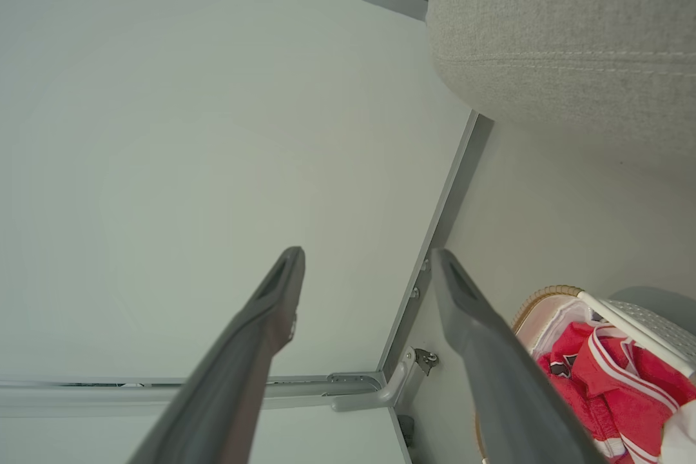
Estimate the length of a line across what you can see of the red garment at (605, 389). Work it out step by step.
Actual size: about 15.0 cm
Opposite edges: (551, 351), (662, 429)
Apparent size = sqrt((662 - 551)^2 + (429 - 351)^2) = 136 px
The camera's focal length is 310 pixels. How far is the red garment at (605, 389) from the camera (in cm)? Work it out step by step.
Distance = focal length * actual size / apparent size = 310 * 15.0 / 136 = 34.2 cm
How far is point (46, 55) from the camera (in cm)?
47.0
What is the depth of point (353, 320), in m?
0.922
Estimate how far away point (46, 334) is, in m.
0.690
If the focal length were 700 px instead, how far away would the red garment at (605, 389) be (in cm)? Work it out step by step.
Distance = focal length * actual size / apparent size = 700 * 15.0 / 136 = 77.2 cm
